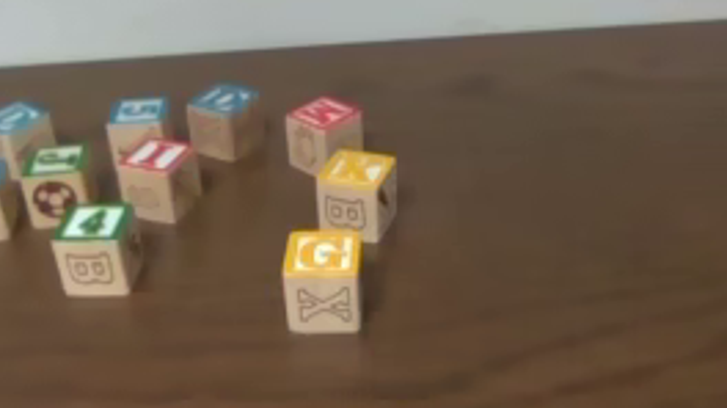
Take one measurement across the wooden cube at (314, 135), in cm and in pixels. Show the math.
Actual size ≈ 4.1 cm
Edge pixels: (290, 150), (357, 111)
Size in pixels = √((357 − 290)² + (150 − 111)²) = 78 px
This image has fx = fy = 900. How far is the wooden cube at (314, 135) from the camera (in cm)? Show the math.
Distance from the camera = focal length × actual size ÷ size in pixels = 900 × 4.1 ÷ 78 = 47.3 cm
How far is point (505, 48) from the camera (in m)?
0.599
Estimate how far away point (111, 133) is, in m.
0.470
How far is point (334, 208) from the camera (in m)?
0.415
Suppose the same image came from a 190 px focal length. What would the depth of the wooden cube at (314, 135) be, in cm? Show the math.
Distance from the camera = focal length × actual size ÷ size in pixels = 190 × 4.1 ÷ 78 = 10.0 cm
